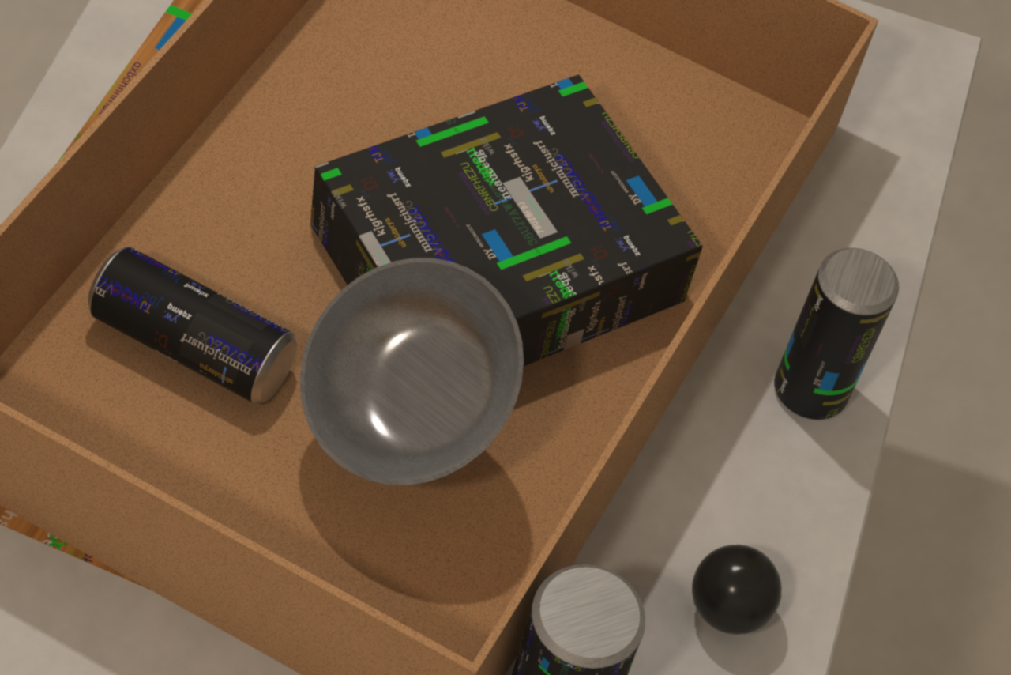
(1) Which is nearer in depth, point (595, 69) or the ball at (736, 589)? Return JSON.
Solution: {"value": "ball at (736, 589)"}
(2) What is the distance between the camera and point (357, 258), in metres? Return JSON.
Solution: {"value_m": 1.44}
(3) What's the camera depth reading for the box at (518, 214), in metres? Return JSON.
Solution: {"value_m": 1.45}
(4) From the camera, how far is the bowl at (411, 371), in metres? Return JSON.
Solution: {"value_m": 1.37}
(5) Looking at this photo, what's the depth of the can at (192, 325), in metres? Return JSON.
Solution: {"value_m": 1.38}
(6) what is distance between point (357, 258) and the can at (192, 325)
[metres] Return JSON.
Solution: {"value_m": 0.13}
